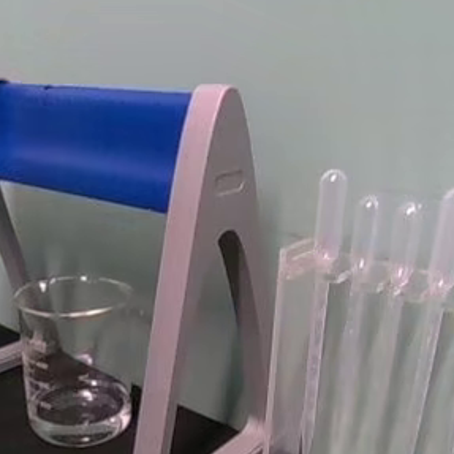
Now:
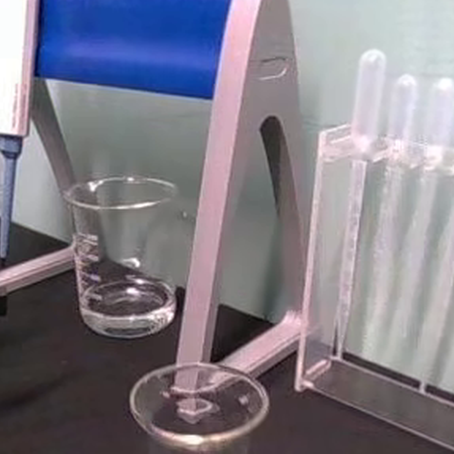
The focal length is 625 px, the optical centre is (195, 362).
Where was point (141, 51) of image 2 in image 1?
[93, 158]
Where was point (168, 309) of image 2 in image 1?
[123, 413]
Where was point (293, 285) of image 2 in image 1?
[255, 393]
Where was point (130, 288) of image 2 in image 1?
[82, 391]
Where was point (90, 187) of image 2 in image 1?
[41, 287]
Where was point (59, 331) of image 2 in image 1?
[4, 439]
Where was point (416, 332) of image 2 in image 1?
[385, 448]
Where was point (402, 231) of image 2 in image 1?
[368, 345]
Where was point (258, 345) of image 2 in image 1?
out of view
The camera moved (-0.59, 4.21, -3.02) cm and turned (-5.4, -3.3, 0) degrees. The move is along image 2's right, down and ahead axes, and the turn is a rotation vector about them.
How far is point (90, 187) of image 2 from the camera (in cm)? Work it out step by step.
Same point in image 1: (41, 287)
Lens distortion: small
Without the rotation = (41, 287) rotated by (5.4, 3.3, 0) degrees = (77, 228)
Disparity in y = 228 - 187 = 41 px
Pixels from centre = 228 - 362 = -134 px
Depth = (focal length * move down - pixels from centre * move ahead) / disparity = (625 * 4.21 - (-134) * (-3.02)) / 41 = (2631.25 - 404.68) / 41 = 2226.57 / 41 = 54.3 cm
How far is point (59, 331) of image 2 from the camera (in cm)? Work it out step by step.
Same point in image 1: (4, 439)
Lens distortion: small
Without the rotation = (4, 439) rotated by (5.4, 3.3, 0) degrees = (44, 379)
Disparity in y = 379 - 331 = 48 px
Pixels from centre = 379 - 362 = 17 px
Depth = (focal length * move down - pixels from centre * move ahead) / disparity = (625 * 4.21 - 17 * (-3.02)) / 48 = (2631.25 - (-51.34)) / 48 = 2682.59 / 48 = 55.9 cm
